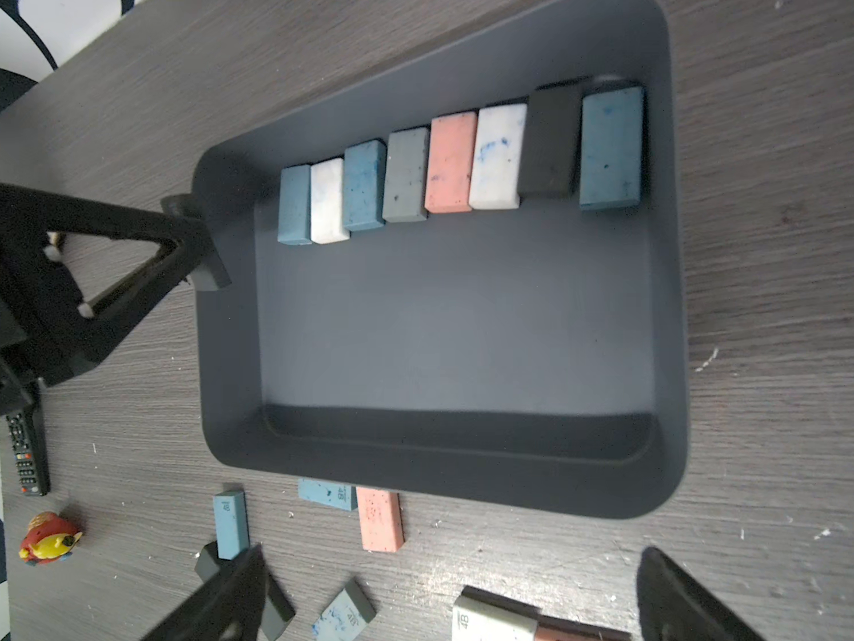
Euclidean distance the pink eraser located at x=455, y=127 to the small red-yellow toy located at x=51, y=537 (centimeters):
54.3
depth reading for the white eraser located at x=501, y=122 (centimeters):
18.8
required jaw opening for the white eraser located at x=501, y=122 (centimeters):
2.4
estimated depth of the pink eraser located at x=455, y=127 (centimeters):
19.9
